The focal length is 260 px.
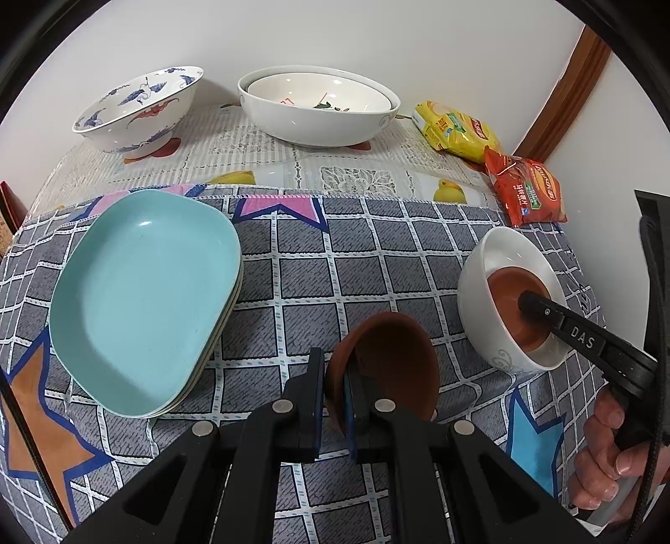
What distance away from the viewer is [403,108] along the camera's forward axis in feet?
1.196

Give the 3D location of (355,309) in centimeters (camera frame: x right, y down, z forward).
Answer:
(1.8, 1.3, 18.3)

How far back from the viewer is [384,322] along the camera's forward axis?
0.403ft

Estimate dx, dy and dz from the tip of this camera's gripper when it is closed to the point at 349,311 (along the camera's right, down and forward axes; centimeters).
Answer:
(1.3, -2.1, 5.0)

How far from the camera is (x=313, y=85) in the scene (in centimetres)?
28.8

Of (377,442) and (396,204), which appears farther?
(396,204)

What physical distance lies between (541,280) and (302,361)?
22.5cm

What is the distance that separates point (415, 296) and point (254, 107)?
237 mm

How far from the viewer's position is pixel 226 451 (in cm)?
6.3

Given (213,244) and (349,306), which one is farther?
(349,306)

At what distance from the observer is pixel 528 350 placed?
0.156m

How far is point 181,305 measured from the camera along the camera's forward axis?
0.483 ft

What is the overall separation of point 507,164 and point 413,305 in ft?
0.879

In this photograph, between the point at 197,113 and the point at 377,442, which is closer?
the point at 377,442

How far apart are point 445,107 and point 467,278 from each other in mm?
334

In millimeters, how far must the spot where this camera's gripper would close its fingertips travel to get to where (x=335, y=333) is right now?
43

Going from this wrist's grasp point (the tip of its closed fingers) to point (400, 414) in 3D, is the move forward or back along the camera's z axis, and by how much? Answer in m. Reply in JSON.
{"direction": "back", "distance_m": 0.057}

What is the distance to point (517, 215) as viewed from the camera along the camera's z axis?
0.848ft

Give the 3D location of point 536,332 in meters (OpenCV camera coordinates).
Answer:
(0.168, 0.034, 0.160)

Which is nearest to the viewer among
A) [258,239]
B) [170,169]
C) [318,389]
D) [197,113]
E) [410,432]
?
[410,432]

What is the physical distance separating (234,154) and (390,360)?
0.257m

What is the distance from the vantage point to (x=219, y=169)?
22.8 cm

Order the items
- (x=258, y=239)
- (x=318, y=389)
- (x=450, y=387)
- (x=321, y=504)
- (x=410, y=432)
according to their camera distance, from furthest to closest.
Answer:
(x=258, y=239) > (x=450, y=387) > (x=321, y=504) > (x=318, y=389) > (x=410, y=432)

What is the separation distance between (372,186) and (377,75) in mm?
256

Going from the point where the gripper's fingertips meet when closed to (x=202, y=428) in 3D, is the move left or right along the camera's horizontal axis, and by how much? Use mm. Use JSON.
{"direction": "left", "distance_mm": 40}

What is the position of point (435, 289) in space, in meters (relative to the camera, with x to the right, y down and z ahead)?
(0.089, -0.002, 0.206)

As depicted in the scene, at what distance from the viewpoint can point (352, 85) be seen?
11.21 inches
